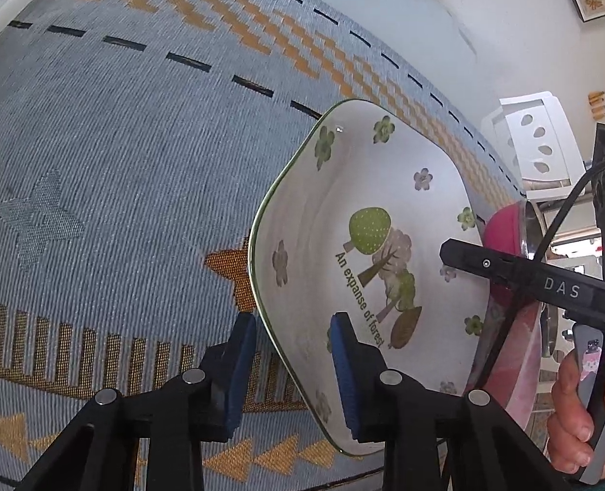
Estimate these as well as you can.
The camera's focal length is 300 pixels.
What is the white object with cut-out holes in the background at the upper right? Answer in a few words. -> A white plastic chair
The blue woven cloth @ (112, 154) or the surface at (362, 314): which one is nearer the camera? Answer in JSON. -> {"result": "blue woven cloth @ (112, 154)"}
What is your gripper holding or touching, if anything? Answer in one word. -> Nothing
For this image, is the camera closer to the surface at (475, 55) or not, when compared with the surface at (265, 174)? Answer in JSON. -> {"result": false}
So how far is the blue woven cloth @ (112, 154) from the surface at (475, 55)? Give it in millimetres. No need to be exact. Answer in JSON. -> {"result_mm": 823}
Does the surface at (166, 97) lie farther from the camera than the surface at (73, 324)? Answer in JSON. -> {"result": true}
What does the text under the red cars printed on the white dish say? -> The dish has trees printed on it, not red cars, and the text beside them reads "An expanse of forest".
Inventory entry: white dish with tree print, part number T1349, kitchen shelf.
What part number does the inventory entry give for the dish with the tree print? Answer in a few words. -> T1349
